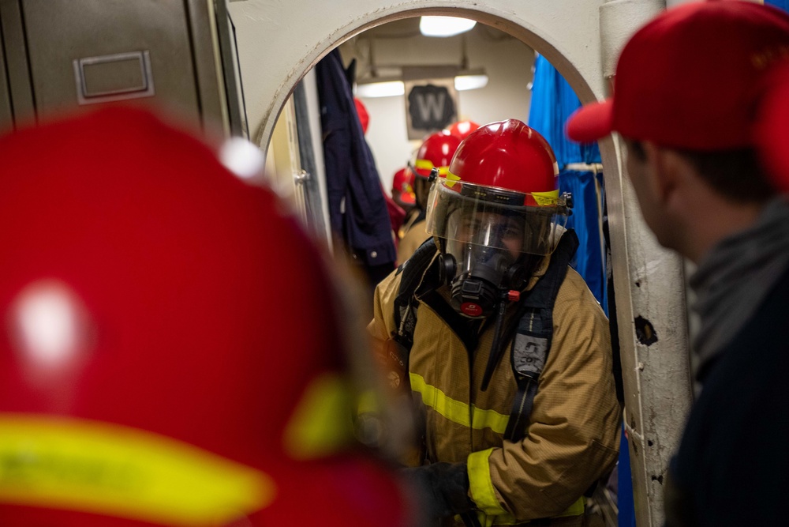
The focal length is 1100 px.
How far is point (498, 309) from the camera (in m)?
1.970
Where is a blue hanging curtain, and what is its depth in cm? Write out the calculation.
Position in the image: (571, 181)
Edges: (540, 55), (604, 306)
Span in pixels = sqrt((604 - 540)**2 + (306 - 55)**2) = 259 px
Physical span ~ 73.5 cm
Depth = focal length * physical span / span in pixels = 1100 * 73.5 / 259 = 312.2 cm
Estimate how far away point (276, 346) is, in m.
1.079
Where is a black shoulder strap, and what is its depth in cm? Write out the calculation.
Position in the image: (536, 335)
Edges: (509, 439), (569, 229)
Span in pixels = sqrt((569 - 509)**2 + (439 - 229)**2) = 218 px
Physical span ~ 37.4 cm
Depth = focal length * physical span / span in pixels = 1100 * 37.4 / 218 = 188.7 cm
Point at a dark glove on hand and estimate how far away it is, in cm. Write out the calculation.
Position in the image: (441, 487)
Edges: (402, 468), (473, 506)
Span in pixels = sqrt((473 - 402)**2 + (506 - 468)**2) = 81 px
Physical span ~ 13.6 cm
Depth = focal length * physical span / span in pixels = 1100 * 13.6 / 81 = 184.7 cm
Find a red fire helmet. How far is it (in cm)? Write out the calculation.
Position in the image: (500, 190)
Edges: (428, 206), (557, 175)
Span in pixels = sqrt((557 - 428)**2 + (206 - 175)**2) = 133 px
Physical span ~ 24.6 cm
Depth = focal length * physical span / span in pixels = 1100 * 24.6 / 133 = 203.5 cm
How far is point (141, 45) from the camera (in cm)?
148.0
